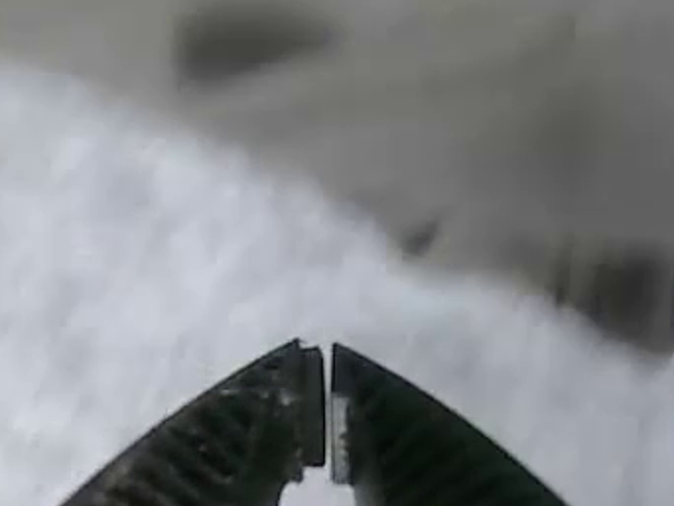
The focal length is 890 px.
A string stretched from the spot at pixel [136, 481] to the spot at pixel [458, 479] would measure 0.036 meters.
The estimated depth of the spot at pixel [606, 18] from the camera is 0.121 meters.
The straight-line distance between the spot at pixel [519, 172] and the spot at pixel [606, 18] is 0.027 meters.
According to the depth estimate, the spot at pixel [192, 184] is 0.151 meters from the camera.
